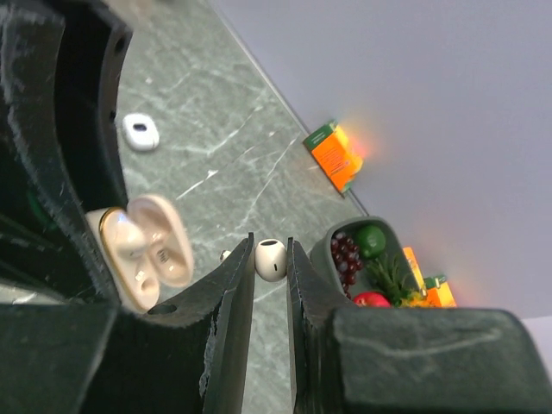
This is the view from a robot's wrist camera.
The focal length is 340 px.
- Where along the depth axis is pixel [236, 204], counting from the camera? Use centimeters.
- I'd estimate 55.9cm.
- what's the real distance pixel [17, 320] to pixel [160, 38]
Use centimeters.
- That's roughly 66.6cm.
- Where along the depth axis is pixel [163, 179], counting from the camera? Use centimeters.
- It's about 48.6cm away.
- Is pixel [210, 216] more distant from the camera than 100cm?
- no
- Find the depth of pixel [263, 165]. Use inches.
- Depth: 25.2in.
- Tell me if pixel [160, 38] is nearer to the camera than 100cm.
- yes
